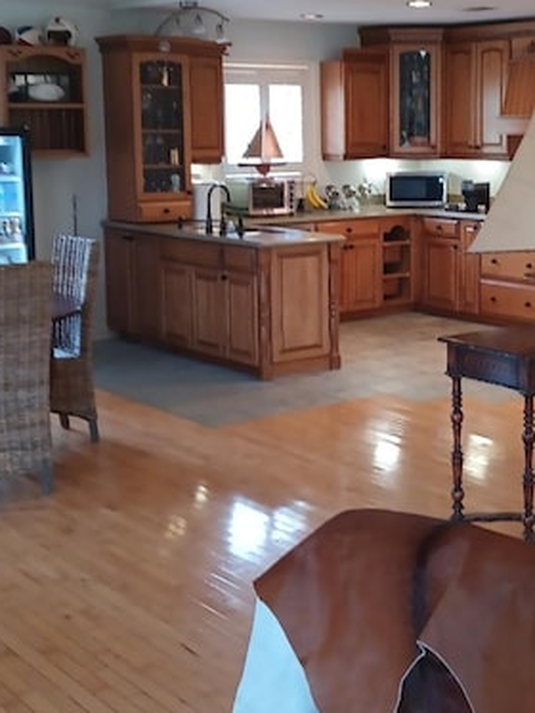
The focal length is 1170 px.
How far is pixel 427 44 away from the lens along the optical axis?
9.12 metres

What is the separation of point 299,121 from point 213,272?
7.97ft

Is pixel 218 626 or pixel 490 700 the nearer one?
pixel 490 700

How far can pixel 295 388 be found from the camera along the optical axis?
7.15m

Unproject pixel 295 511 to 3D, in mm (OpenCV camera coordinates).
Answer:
(122, 644, 4950)

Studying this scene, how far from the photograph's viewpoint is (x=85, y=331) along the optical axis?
577cm

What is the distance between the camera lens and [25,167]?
784cm

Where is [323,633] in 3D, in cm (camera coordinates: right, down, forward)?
(9, 45, 194)

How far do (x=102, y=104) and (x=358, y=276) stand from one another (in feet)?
7.72

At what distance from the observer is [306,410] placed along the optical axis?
664cm

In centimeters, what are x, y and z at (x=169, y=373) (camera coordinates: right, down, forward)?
(-63, 10, 772)

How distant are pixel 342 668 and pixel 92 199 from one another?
716 cm

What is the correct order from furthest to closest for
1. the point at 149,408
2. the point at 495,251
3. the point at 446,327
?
the point at 446,327 > the point at 149,408 > the point at 495,251

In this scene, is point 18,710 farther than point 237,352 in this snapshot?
No

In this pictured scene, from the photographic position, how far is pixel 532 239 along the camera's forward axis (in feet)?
14.7

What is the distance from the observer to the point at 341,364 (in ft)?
25.4

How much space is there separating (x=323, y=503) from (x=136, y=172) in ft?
13.2

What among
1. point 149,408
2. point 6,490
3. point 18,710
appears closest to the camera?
point 18,710

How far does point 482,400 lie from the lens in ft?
22.2

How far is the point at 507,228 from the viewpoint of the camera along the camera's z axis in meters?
4.51

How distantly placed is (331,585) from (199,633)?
200 cm

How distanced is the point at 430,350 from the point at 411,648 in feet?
21.0
